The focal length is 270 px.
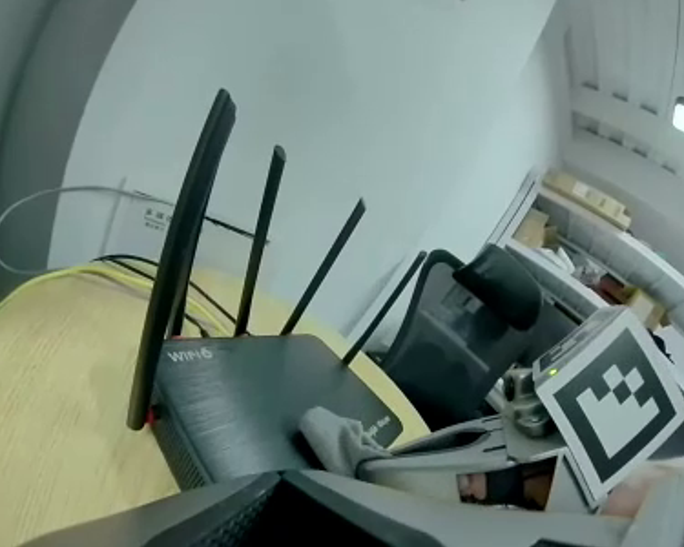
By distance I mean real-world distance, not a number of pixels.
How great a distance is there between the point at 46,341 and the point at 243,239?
16.00 inches

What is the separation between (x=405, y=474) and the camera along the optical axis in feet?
0.468

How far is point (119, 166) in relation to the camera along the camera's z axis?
0.350 m

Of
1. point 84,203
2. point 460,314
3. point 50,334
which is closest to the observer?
point 50,334

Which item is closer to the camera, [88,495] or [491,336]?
[88,495]

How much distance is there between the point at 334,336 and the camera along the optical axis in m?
0.562

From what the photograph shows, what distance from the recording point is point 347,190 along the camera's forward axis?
68.0 cm

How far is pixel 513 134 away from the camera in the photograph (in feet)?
4.776

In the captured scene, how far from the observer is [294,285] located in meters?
0.718

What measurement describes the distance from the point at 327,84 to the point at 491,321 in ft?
2.924

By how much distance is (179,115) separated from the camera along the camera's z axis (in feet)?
1.248

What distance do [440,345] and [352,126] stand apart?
0.734 metres

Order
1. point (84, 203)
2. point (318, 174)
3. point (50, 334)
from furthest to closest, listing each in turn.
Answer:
point (318, 174) > point (84, 203) > point (50, 334)

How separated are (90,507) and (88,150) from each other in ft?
1.545

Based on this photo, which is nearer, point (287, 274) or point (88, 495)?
point (88, 495)

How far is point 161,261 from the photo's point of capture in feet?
0.387

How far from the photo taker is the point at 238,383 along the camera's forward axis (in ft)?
0.650

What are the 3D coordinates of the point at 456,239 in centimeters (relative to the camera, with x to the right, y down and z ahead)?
(62.9, -19.5, 152.7)

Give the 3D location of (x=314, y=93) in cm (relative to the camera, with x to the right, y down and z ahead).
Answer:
(-4.1, -35.4, 51.2)

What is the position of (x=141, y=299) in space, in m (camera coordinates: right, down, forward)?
(-0.241, 0.024, 0.278)

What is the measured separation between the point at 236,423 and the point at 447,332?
0.909 m

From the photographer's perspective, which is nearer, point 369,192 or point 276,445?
point 276,445

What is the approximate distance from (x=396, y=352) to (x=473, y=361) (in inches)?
11.95
